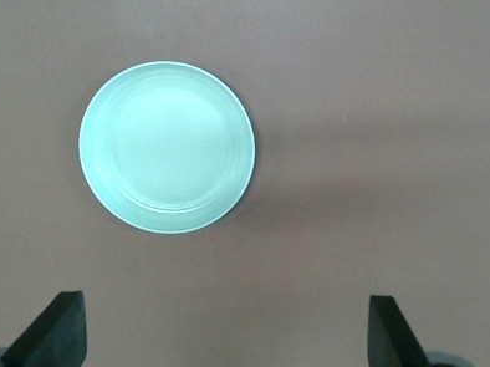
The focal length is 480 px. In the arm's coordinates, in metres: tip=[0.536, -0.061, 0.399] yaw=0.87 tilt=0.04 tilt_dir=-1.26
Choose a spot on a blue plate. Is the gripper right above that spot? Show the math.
Blue plate: pixel (167, 137)
Going straight down, the gripper lands at: (257, 129)
Offset right in the picture ≈ -0.106 m
Offset up in the picture ≈ -0.008 m
Picture right, in the arm's axes = (cos(yaw), sin(yaw)) = (cos(0.87), sin(0.87)) = (0.645, 0.764)
Picture up, in the arm's axes = (-sin(yaw), cos(yaw)) = (-0.764, 0.645)
Move = offset right · picture right + offset up · picture up = -0.106 · (0.645, 0.764) + (-0.008) · (-0.764, 0.645) = (-0.062, -0.086) m
New position = tip + move = (0.536, -0.061) + (-0.062, -0.086) = (0.474, -0.147) m
Length of the move = √((-0.062)² + (-0.086)²) = 0.106 m
Lined up (within 0.02 m)? 0.106 ≥ 0.02, so no
